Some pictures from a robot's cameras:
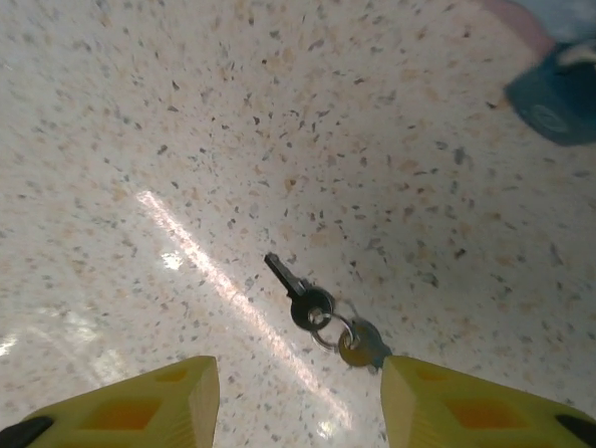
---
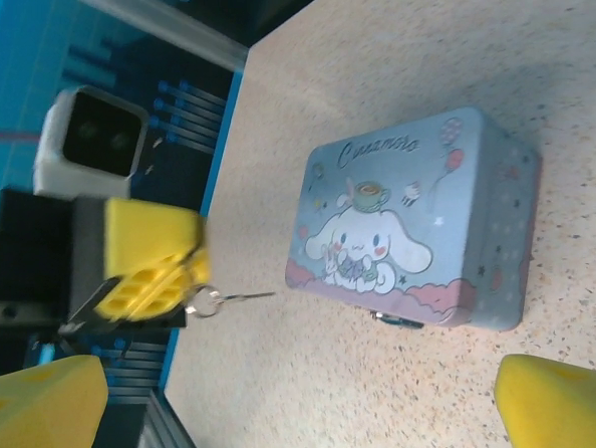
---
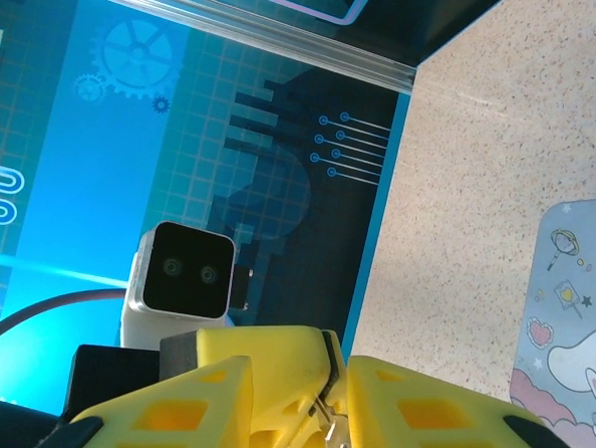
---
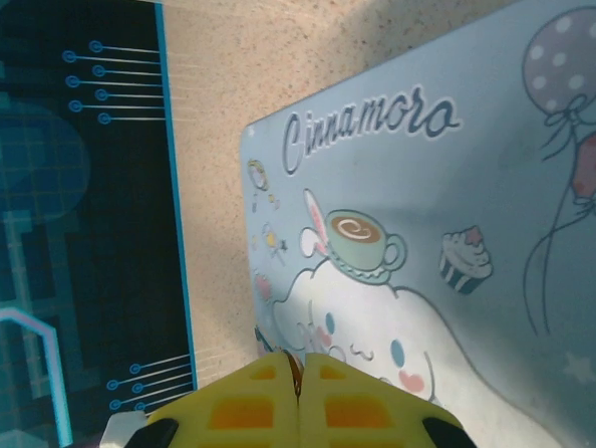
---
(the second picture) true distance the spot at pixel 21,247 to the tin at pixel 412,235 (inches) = 8.2
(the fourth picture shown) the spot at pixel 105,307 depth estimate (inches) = 25.6
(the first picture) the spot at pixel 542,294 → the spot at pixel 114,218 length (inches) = 5.7
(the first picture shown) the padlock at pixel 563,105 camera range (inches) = 4.2
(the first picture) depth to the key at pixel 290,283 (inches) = 5.2
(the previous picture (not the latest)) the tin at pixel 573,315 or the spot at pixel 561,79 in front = tin at pixel 573,315
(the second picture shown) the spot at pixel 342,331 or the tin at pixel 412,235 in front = tin at pixel 412,235
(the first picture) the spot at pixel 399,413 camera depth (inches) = 3.1
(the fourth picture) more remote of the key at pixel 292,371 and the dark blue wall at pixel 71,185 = dark blue wall
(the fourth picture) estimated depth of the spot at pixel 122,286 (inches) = 26.0
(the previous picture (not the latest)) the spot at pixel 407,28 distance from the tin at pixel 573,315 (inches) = 22.2
